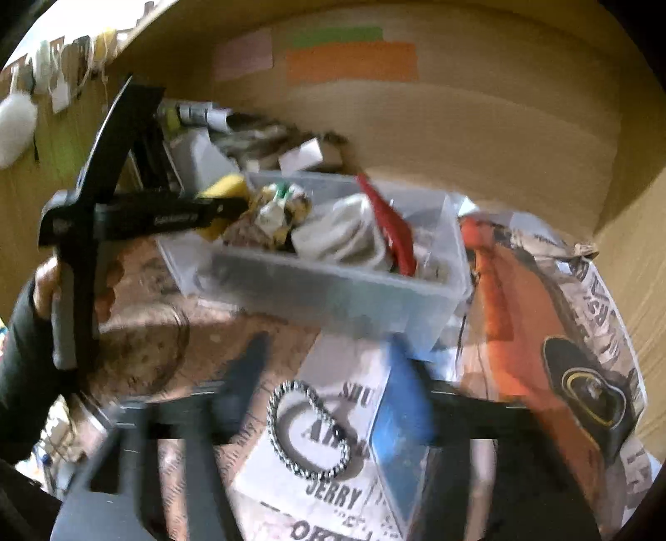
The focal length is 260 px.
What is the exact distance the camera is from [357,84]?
29.6 centimetres

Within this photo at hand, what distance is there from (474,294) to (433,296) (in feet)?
0.39

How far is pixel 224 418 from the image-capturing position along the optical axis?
0.215 ft

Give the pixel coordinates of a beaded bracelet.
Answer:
(308, 432)

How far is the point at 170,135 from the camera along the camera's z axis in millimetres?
302

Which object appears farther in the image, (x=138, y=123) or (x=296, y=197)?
(x=296, y=197)

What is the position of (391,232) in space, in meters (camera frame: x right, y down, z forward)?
(0.039, -0.027, 0.152)

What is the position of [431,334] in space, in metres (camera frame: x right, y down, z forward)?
(0.077, 0.043, 0.176)

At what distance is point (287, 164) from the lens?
0.35m

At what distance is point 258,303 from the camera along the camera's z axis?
217 millimetres

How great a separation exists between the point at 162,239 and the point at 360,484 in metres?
0.24

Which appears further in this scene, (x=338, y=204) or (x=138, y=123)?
(x=338, y=204)

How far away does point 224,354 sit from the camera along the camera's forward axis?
0.19 meters

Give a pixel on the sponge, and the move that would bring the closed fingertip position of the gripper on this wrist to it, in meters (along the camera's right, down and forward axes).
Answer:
(224,184), offset (-0.097, -0.121, 0.086)

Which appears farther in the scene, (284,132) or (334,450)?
(284,132)

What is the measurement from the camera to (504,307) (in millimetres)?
218

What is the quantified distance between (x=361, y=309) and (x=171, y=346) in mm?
171

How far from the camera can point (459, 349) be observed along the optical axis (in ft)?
0.62

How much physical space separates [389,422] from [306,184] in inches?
10.65
